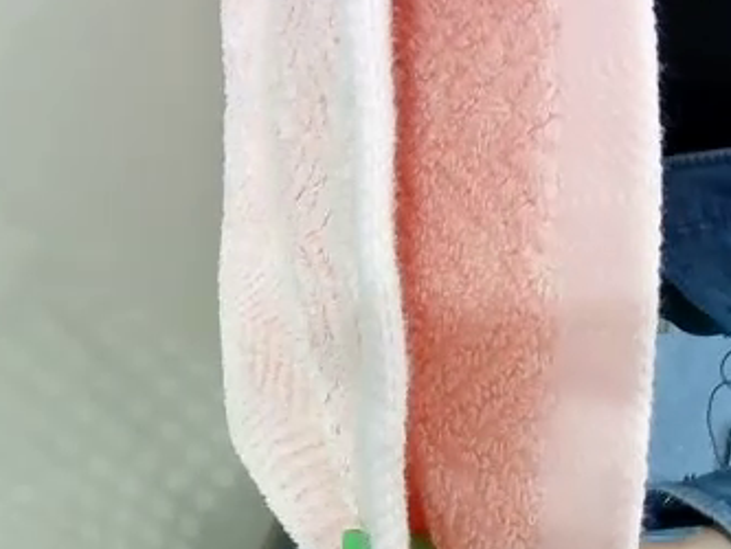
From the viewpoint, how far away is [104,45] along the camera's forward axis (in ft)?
1.456

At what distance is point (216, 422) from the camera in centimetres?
48.9

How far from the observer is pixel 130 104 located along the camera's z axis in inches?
17.84

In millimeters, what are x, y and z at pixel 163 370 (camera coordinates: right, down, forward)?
(-124, 57, 475)

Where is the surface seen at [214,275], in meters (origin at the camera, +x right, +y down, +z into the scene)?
(-0.092, 0.000, 0.481)

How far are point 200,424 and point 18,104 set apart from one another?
0.227 meters

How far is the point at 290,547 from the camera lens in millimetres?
501

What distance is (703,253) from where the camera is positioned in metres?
0.465

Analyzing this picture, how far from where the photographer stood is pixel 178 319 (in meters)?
0.476

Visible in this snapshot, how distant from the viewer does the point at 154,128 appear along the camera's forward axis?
0.460m

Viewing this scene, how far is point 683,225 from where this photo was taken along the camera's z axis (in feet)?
1.551

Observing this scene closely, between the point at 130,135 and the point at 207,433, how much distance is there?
19.1 centimetres

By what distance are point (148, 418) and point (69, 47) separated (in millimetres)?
232

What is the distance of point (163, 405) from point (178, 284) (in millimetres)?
76

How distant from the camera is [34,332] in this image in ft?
1.462

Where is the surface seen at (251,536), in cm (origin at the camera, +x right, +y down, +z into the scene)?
(-7.6, 17.3, 50.4)
